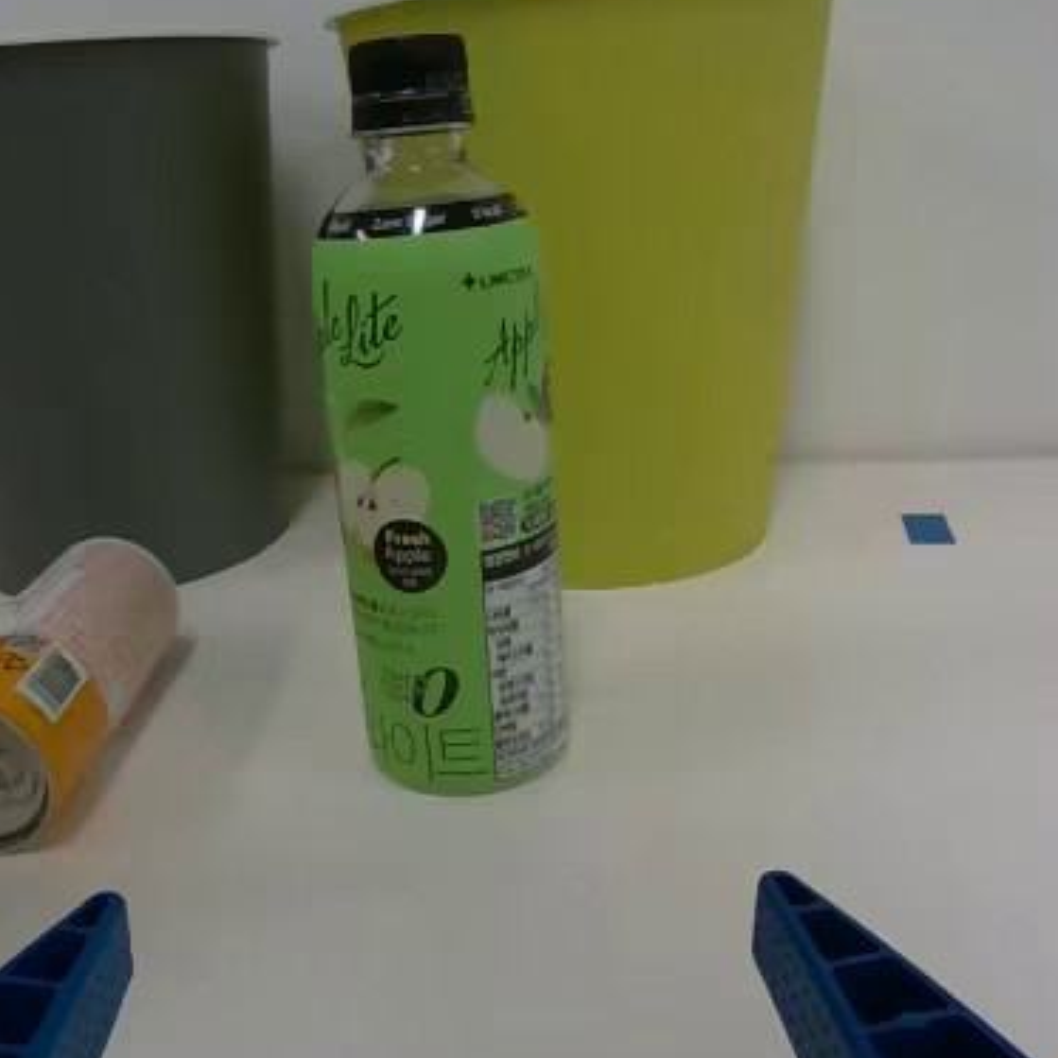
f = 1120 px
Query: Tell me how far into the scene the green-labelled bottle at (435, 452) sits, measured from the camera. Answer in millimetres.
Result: Roughly 290 millimetres.
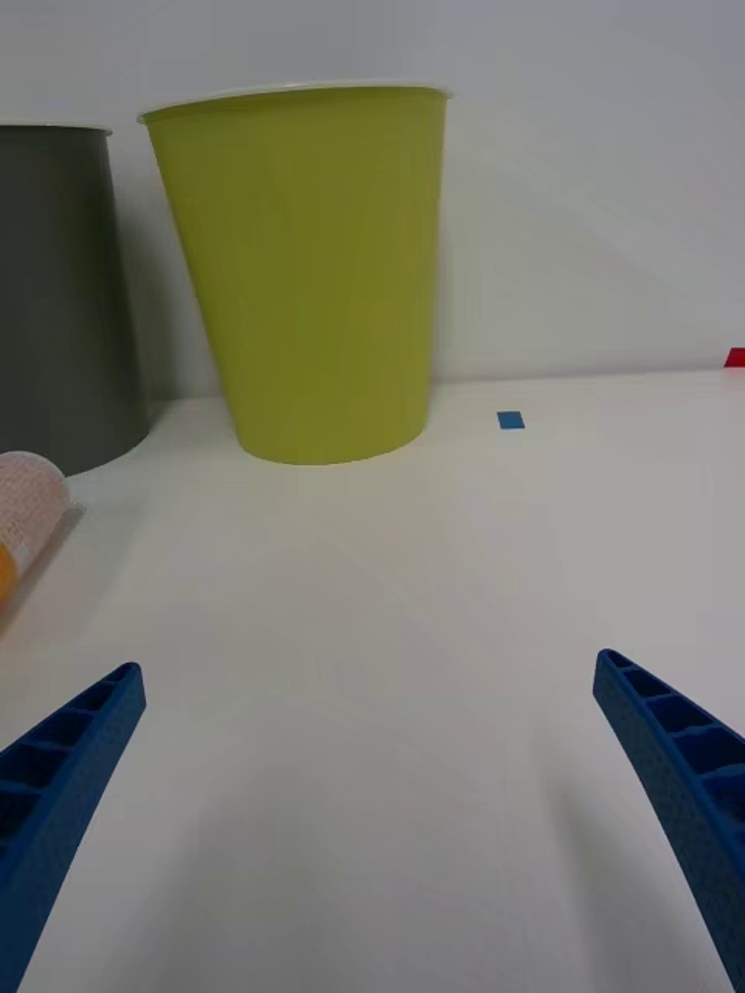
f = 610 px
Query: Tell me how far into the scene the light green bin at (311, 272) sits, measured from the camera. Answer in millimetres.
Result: Roughly 371 millimetres.
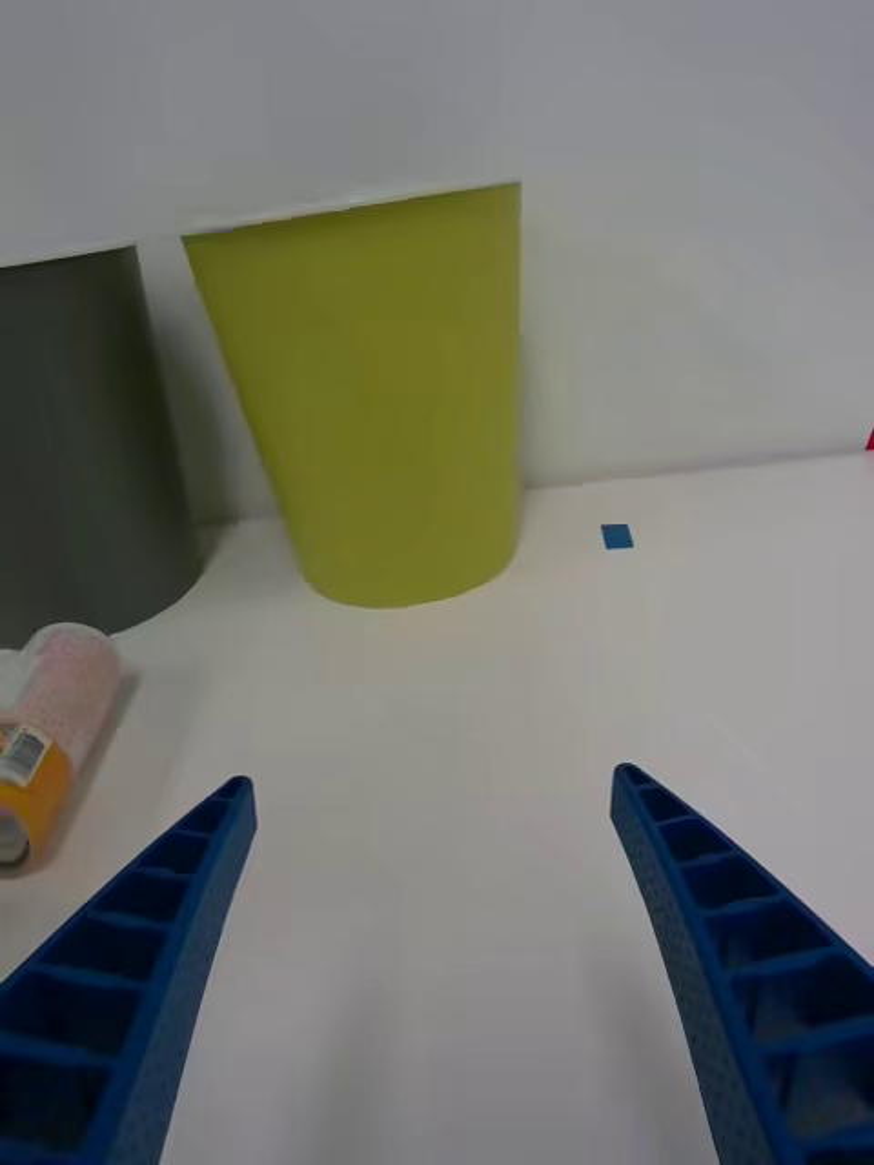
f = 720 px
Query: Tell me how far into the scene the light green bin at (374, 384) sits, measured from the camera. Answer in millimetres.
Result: Roughly 377 millimetres.
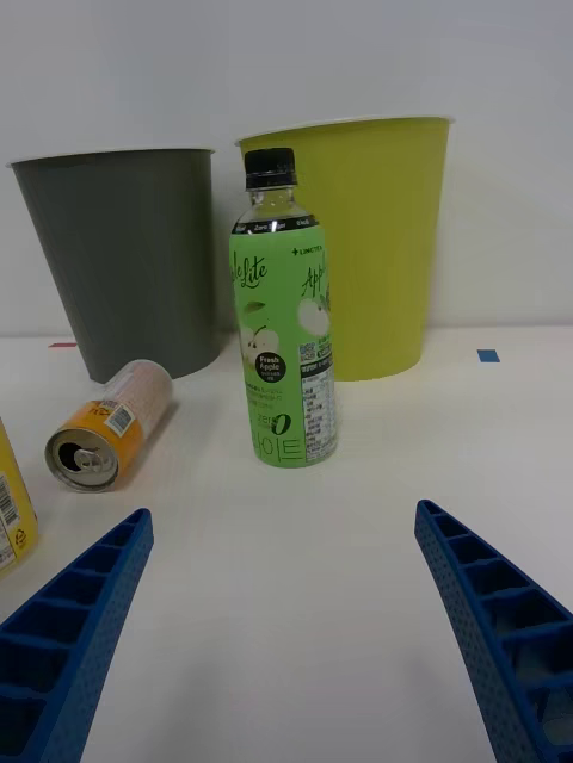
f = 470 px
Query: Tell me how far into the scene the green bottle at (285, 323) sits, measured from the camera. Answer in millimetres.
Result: Roughly 290 millimetres.
